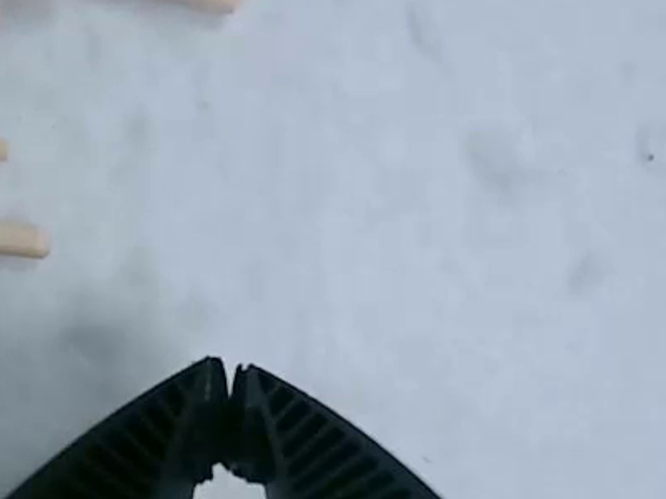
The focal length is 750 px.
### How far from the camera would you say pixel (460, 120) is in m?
0.183

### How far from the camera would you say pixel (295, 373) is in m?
0.159

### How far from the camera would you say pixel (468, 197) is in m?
0.181

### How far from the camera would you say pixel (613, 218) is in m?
0.195

